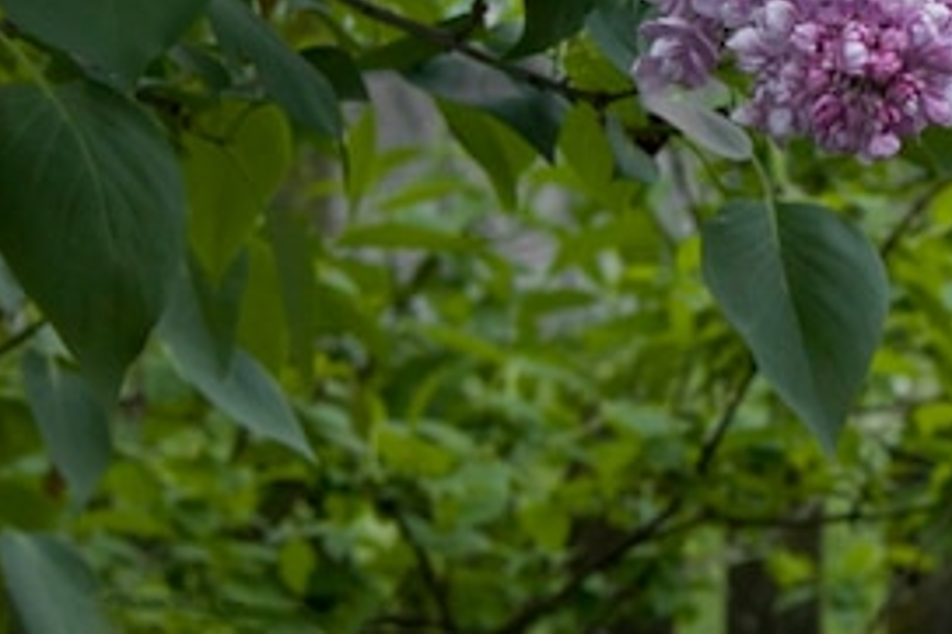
The photo places the green leaf near (78, 211) at a depth of 1.35 m.
